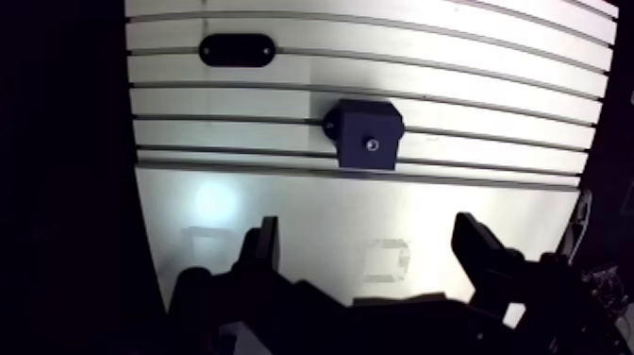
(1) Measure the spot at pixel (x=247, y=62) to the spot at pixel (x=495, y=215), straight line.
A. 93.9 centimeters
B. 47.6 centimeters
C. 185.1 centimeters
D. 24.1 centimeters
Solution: B
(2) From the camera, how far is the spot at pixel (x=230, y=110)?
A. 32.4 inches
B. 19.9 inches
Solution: B
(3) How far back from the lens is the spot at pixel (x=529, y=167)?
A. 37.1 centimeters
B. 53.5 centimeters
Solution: B
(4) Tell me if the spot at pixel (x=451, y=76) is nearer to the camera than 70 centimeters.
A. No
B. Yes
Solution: B
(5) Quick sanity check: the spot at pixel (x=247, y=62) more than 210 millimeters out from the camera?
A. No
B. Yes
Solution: B
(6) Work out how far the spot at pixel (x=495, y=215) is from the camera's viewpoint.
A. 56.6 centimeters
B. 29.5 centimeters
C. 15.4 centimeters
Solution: A
